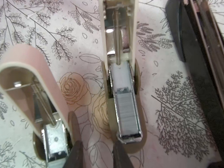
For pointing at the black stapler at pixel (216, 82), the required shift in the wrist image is up.
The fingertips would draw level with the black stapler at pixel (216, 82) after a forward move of 1in.
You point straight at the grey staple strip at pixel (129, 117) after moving 1in to the right and 0in up.
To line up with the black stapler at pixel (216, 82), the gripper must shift right.
